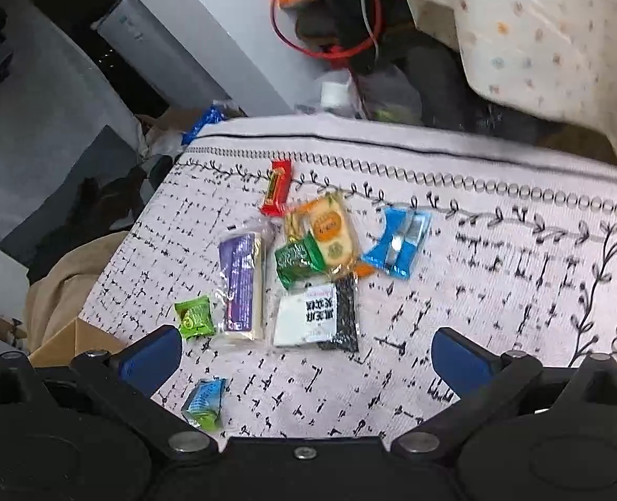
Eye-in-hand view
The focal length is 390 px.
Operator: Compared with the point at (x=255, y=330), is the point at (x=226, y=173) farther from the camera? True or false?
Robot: true
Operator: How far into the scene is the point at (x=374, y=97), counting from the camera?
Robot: The camera is 842mm from the point at (x=374, y=97).
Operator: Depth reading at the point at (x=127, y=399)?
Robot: Roughly 68mm from the viewpoint.
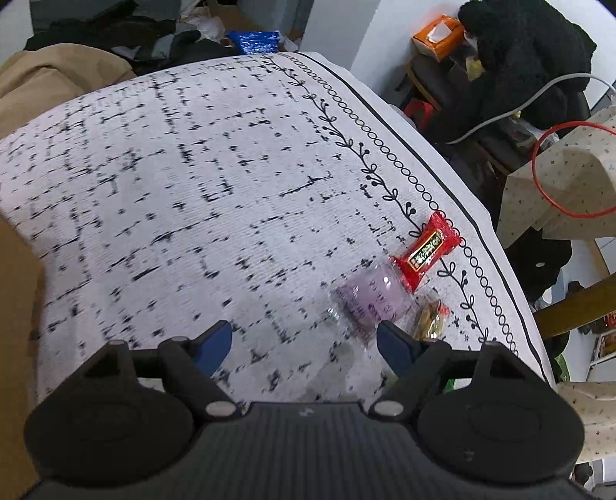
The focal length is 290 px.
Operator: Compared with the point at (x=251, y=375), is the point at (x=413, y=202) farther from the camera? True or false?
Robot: true
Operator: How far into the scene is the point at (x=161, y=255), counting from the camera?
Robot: The camera is 177mm from the point at (x=161, y=255).
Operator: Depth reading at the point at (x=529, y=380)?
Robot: Roughly 59mm from the viewpoint.
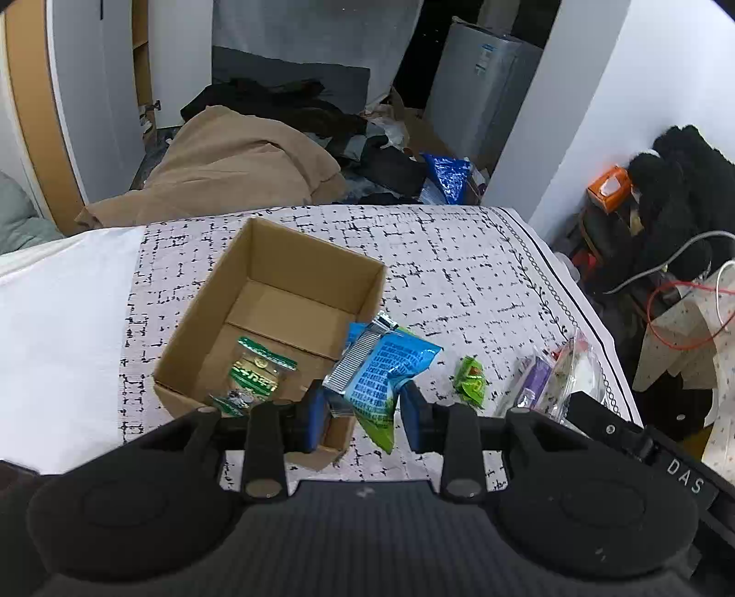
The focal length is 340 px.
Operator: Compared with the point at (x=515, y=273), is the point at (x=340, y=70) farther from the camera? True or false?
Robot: true
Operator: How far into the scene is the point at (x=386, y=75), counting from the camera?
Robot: The camera is 1620mm from the point at (x=386, y=75).
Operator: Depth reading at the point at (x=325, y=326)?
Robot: Roughly 391mm from the viewpoint.
